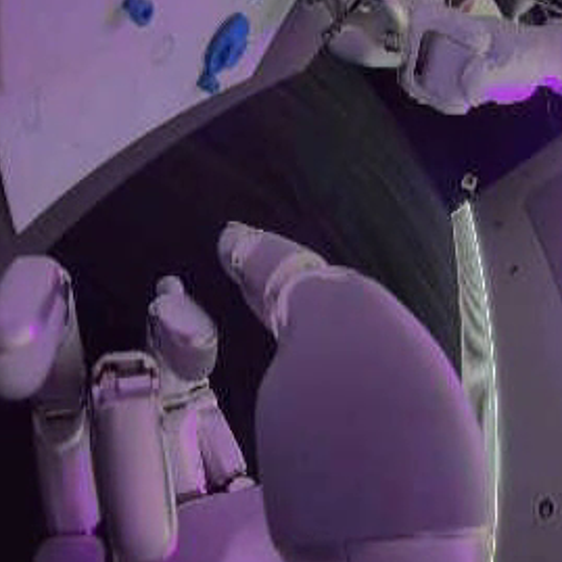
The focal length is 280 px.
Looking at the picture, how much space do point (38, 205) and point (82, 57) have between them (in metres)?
0.103

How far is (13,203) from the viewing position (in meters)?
0.145

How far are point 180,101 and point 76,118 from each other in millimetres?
151

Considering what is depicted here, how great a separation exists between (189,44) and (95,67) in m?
0.107

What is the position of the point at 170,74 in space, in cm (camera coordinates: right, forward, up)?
(-10.2, 23.8, 16.4)

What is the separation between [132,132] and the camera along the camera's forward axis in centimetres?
24.8

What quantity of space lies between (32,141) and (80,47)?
59 mm

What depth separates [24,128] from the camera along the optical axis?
12.2cm

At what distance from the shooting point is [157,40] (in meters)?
0.187

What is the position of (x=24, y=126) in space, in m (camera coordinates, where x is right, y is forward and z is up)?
(-0.154, 0.121, 0.083)

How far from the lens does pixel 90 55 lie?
0.454ft

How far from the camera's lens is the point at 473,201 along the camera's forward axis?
2.445 metres

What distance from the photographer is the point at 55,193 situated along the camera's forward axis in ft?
0.613

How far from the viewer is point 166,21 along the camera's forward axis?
179mm

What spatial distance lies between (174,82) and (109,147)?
8.5 cm

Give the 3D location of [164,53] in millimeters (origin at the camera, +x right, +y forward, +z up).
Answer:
(-96, 206, 162)

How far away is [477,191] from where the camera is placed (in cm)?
238.6
